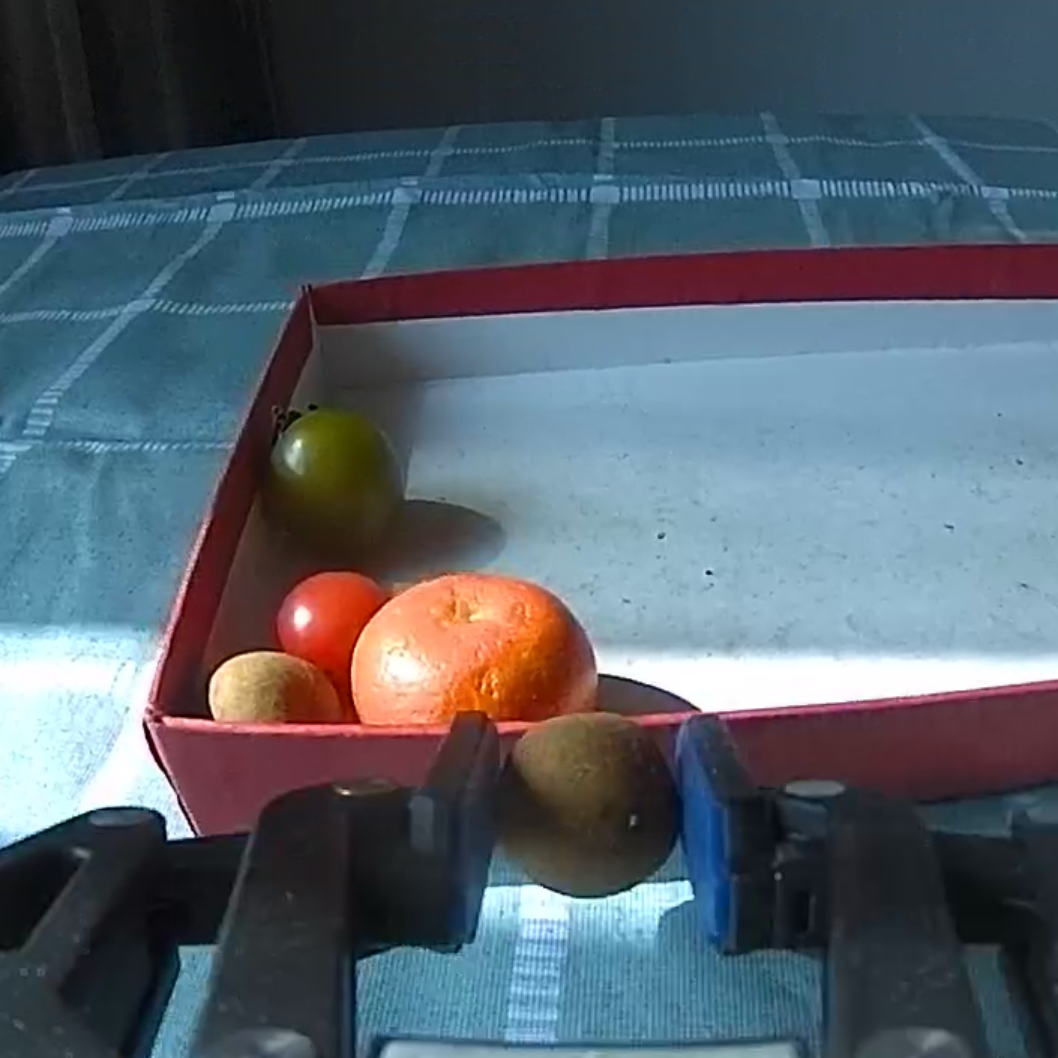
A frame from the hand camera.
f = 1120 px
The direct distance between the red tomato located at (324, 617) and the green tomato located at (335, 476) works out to 4.7 cm.
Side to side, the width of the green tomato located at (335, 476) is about 3.3 cm.
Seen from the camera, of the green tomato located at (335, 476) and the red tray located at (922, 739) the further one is the green tomato.
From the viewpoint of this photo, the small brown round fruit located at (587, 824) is 12.5 cm away.
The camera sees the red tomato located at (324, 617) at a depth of 21.4 cm.
